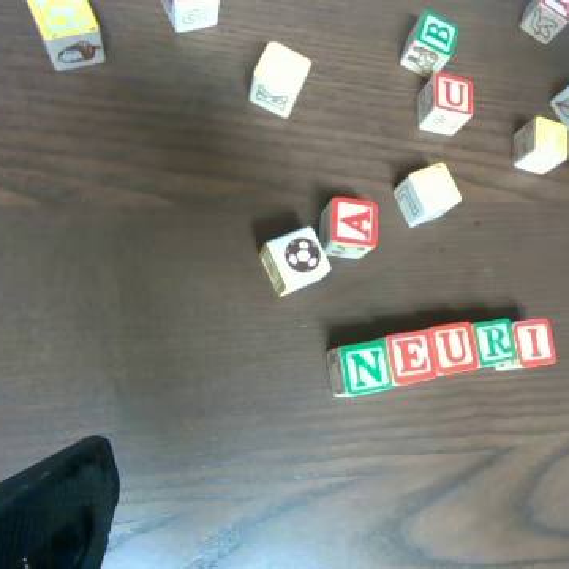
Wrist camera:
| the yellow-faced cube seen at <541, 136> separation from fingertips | 352 millimetres |
